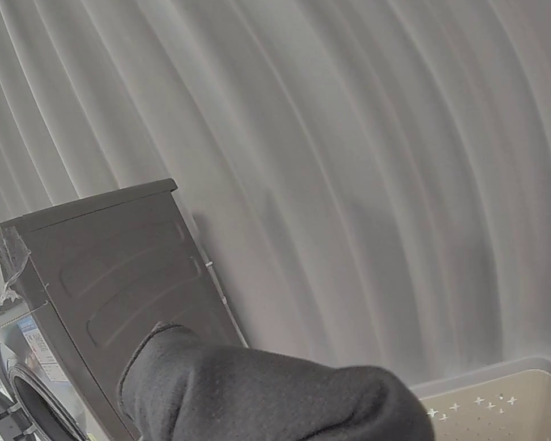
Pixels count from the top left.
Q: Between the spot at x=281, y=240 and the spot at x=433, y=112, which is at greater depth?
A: The more distant is the spot at x=281, y=240.
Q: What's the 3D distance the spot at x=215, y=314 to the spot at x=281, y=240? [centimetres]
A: I'd say 25.8 centimeters.
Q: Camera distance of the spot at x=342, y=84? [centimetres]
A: Around 61.3 centimeters.
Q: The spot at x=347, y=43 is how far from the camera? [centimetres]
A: I'd say 60.4 centimeters.
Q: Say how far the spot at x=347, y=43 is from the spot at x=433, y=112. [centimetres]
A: Close to 22.2 centimeters.
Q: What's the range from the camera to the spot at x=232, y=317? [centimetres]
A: Depth: 64.7 centimeters.
